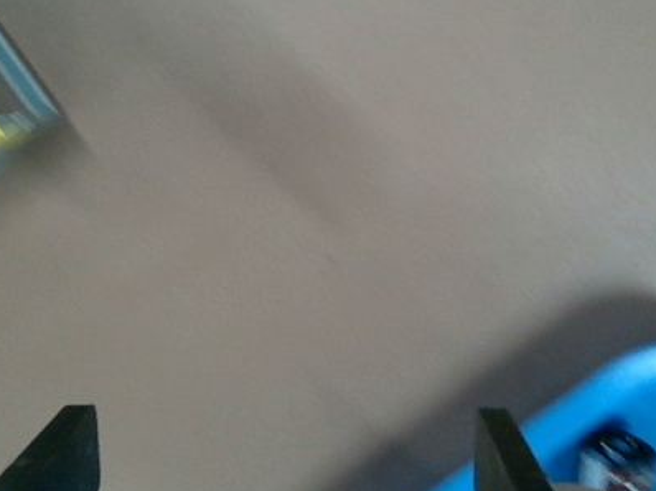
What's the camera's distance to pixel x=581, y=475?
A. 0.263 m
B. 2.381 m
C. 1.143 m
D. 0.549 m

A

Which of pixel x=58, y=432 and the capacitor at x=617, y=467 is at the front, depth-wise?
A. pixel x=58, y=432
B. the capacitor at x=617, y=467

A

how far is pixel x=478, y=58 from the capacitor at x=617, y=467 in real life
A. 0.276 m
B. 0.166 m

B

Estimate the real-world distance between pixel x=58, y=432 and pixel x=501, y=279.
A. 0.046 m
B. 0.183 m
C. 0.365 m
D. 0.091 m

B

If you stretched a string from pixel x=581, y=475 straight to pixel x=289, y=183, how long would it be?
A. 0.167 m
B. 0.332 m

A

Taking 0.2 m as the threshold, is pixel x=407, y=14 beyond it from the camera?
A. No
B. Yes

B

